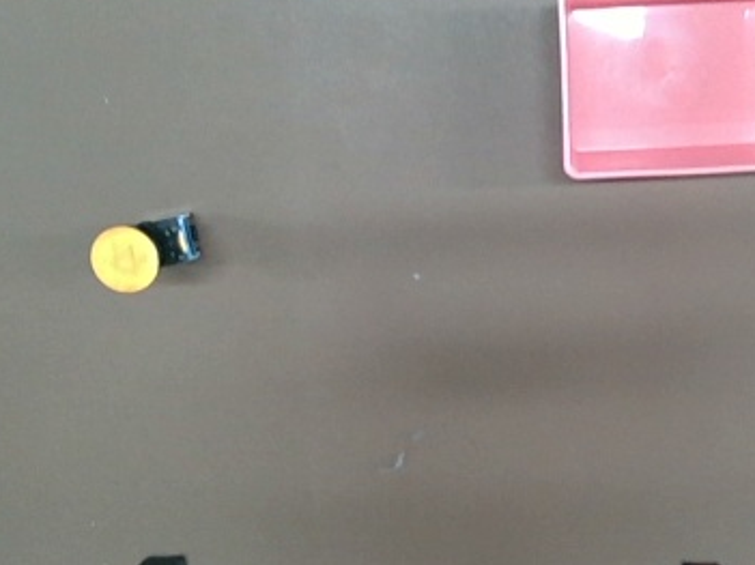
- width of the yellow button at [121, 250] in scene (inches): 1.5
- the yellow button at [121, 250] camera range (inches): 18.8
